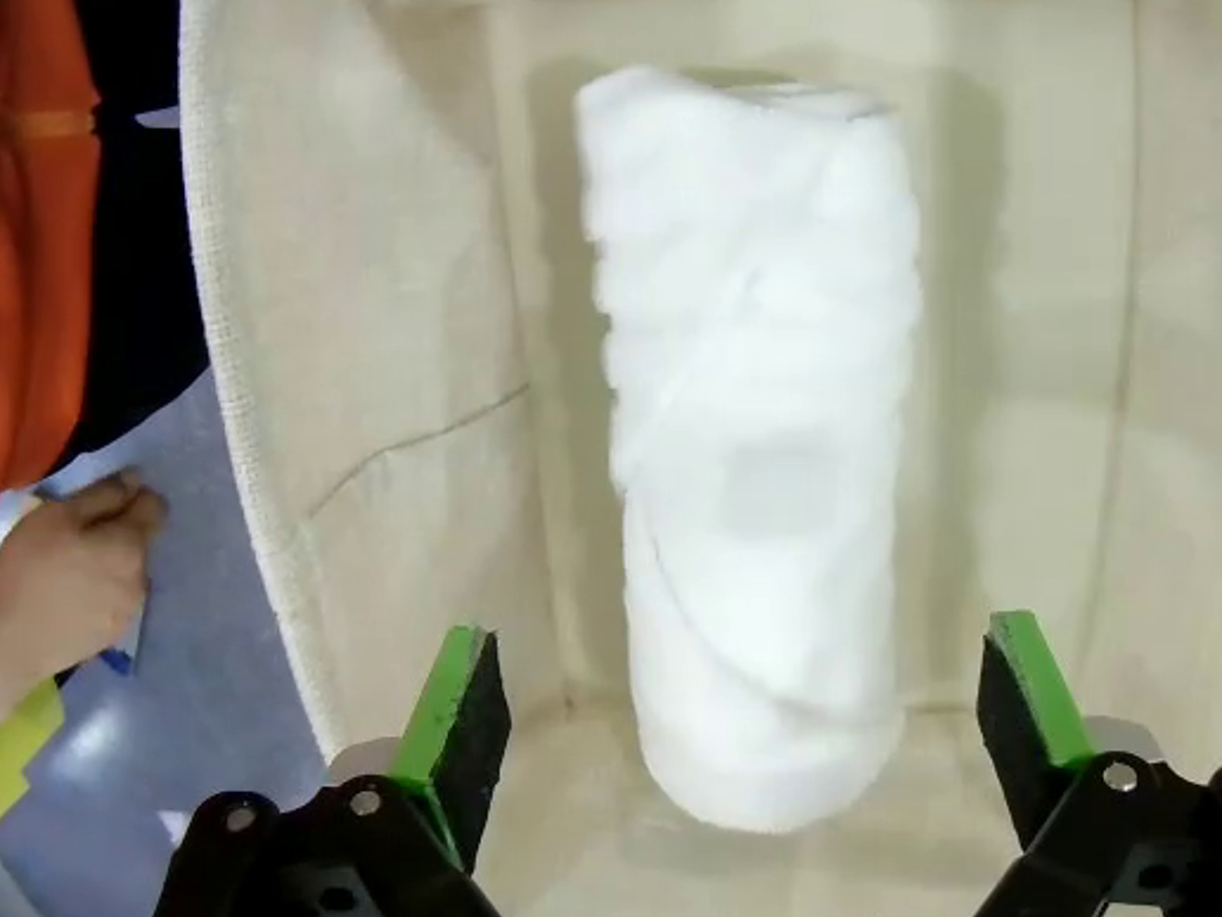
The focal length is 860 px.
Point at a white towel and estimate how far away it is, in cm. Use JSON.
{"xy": [751, 439], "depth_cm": 20.7}
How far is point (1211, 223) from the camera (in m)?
0.203
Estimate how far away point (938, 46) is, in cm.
23.5
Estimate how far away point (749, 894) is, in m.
0.236
